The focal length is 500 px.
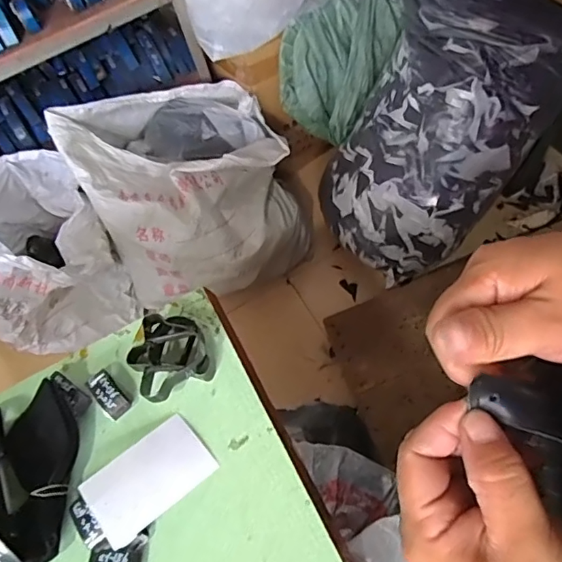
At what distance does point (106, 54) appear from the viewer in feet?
4.871

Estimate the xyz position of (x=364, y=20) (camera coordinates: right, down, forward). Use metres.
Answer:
(0.235, -0.732, 1.420)

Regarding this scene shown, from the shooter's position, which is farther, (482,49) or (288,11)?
(288,11)

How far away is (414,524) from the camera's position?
0.714 ft

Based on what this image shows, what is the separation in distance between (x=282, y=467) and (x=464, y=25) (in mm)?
1048

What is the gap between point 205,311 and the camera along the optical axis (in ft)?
2.629

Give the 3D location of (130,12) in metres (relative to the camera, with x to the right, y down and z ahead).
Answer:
(-0.386, -0.692, 1.318)

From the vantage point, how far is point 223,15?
49.81 inches

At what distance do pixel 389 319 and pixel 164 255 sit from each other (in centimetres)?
66.3

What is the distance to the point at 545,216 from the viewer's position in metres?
1.570

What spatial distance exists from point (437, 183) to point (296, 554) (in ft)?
3.341

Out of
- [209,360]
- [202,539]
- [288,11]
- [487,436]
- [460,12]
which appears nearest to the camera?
[487,436]

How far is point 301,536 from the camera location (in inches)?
24.33

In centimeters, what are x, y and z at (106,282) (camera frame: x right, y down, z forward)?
(-56.1, 0.4, 163.6)

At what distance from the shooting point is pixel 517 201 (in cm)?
164.6

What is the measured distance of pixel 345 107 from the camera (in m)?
1.537

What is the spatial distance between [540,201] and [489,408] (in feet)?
5.324

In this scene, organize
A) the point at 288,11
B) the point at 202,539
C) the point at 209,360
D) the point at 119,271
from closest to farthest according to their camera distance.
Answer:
1. the point at 202,539
2. the point at 209,360
3. the point at 288,11
4. the point at 119,271

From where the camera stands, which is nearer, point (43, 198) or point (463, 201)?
point (463, 201)

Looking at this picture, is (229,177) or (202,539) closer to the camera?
(202,539)

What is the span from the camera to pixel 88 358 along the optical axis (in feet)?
2.586

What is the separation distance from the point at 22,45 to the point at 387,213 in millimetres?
1021

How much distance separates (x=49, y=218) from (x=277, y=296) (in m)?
0.754
